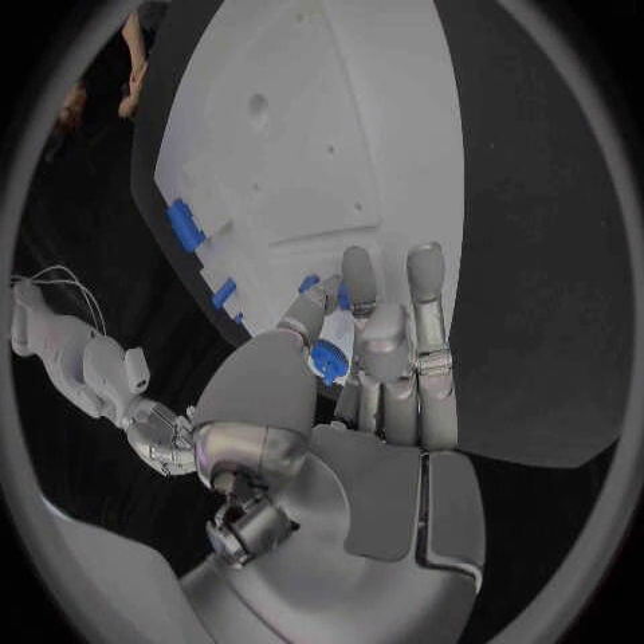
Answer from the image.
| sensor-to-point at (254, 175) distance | 4.6in |
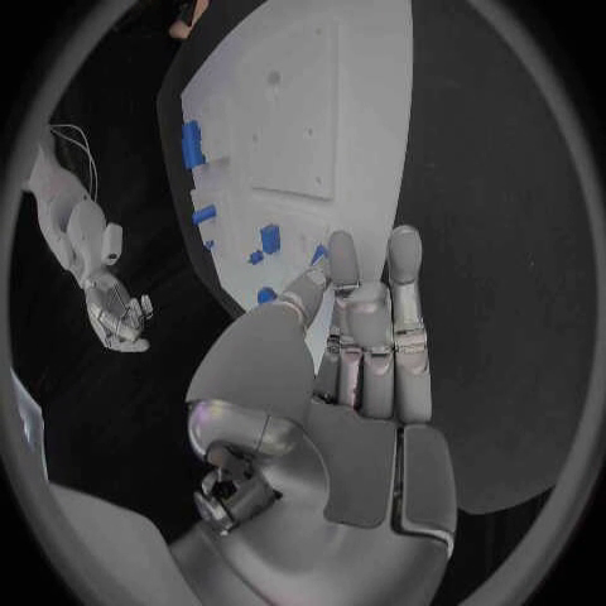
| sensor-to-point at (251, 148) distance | 5.8in |
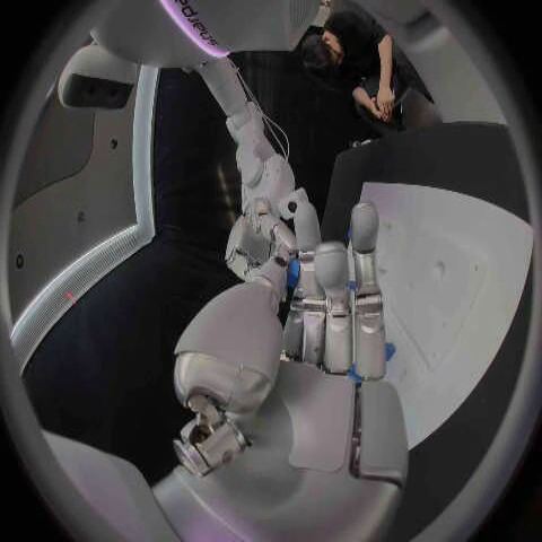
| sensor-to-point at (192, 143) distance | 44.5in |
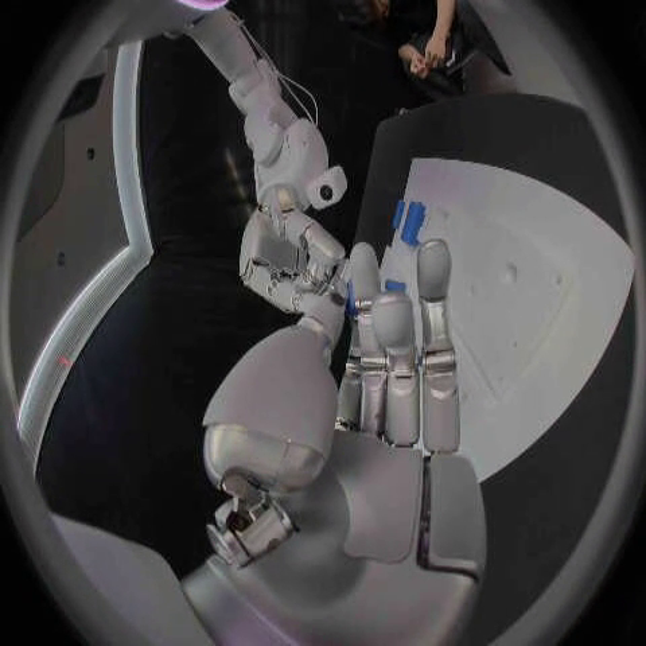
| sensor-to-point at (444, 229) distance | 8.3in |
